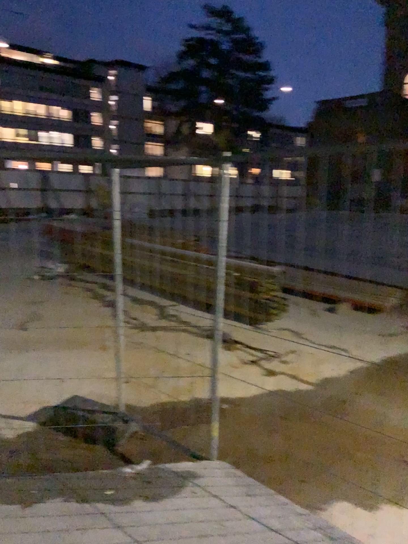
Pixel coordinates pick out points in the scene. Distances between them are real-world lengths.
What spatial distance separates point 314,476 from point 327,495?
185 millimetres

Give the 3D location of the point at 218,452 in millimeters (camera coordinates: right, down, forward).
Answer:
(109, 1294, 3131)

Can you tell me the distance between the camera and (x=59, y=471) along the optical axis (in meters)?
2.60

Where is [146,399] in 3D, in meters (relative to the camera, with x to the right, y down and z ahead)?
(-0.48, 1.14, 3.84)

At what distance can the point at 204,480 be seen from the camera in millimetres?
2404

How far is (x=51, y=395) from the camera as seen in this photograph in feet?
12.6

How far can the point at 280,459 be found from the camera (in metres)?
3.03

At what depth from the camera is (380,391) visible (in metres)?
4.13

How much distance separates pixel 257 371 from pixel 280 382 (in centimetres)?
27

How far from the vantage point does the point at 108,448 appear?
3059 mm

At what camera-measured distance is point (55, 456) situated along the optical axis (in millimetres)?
2801

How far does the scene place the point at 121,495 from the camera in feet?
7.57

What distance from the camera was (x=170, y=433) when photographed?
334 centimetres

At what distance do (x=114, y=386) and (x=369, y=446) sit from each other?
2108 millimetres

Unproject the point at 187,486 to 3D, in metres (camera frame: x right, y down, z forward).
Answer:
(-0.08, 1.15, 2.36)
